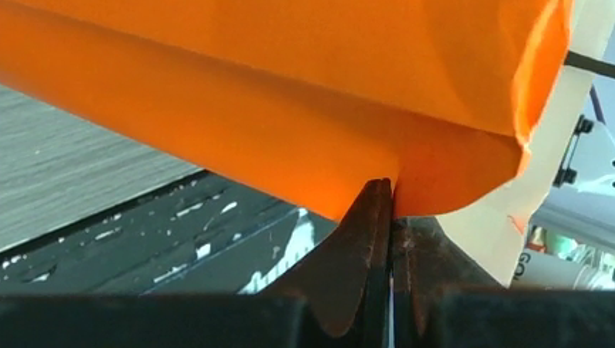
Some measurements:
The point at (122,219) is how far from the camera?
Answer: 38.8 cm
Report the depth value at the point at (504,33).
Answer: 10.0 cm
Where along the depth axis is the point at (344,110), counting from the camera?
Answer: 11.6 cm
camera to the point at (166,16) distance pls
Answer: 12.1 cm
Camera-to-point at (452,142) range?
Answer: 11.2 cm
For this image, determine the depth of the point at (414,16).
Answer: 10.4 cm
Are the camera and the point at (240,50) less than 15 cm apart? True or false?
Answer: true
